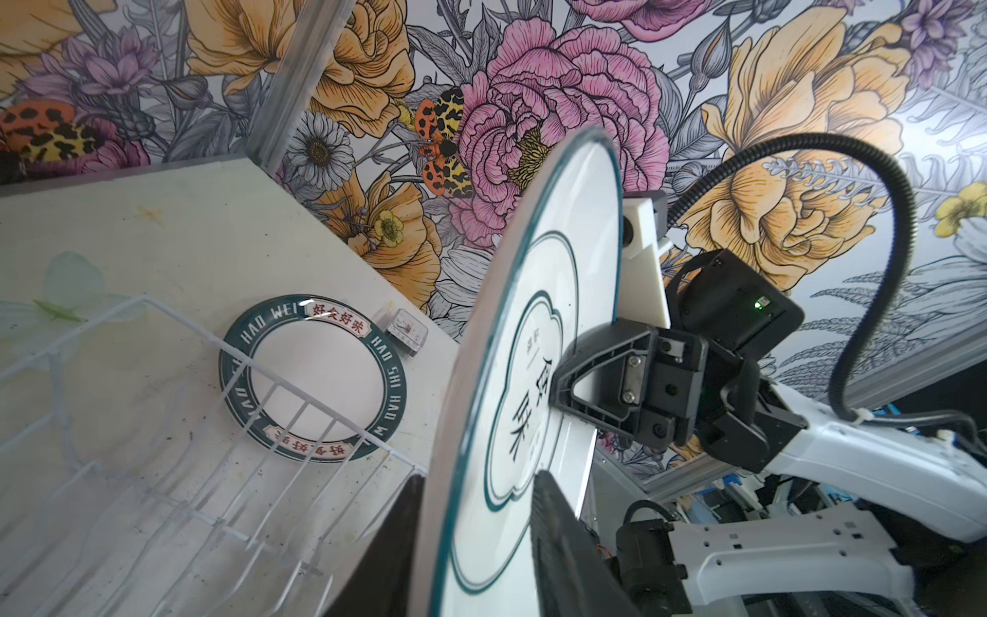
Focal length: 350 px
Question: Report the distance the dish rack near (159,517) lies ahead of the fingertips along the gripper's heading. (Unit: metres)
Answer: approximately 0.102 metres

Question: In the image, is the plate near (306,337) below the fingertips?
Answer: no

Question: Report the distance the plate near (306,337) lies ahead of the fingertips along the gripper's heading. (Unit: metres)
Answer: approximately 0.290 metres

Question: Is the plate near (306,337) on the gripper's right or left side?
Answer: left

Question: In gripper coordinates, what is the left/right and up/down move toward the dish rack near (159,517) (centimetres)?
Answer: 23.5 centimetres left, 16.3 centimetres down

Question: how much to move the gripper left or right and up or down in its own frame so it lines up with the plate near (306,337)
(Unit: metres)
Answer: 0.203 metres left, 0.137 metres down

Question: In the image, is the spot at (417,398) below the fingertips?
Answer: no

